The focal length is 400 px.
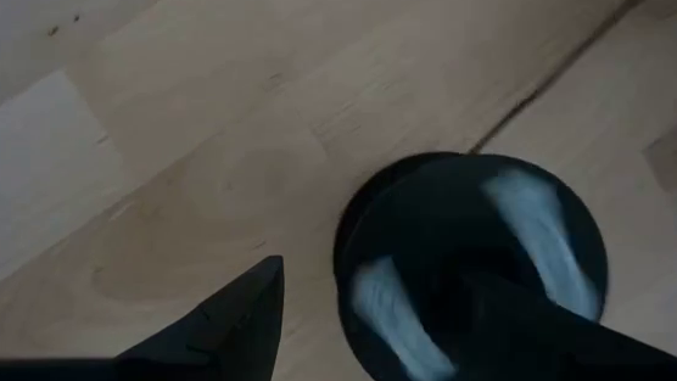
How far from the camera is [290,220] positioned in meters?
0.128

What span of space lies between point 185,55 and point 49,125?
0.047 m

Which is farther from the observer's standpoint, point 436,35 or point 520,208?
point 436,35

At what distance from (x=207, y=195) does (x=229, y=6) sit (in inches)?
2.33

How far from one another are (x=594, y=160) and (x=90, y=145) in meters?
0.167

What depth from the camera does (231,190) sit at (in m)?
0.125

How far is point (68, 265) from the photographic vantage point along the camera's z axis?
12.0 centimetres

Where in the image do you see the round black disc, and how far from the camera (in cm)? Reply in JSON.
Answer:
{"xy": [468, 280], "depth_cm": 8.8}

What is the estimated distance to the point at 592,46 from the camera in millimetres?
137

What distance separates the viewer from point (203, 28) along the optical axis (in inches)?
4.81

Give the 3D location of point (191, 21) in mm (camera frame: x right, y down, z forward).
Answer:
(-45, -52, 122)

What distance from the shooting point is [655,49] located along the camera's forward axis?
140mm

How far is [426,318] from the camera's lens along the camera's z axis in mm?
99

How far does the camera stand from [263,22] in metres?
0.124

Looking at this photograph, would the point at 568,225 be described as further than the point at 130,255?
No

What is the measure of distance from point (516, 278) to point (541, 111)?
0.218ft

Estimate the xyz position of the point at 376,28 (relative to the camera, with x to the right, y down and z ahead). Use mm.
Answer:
(12, -52, 128)
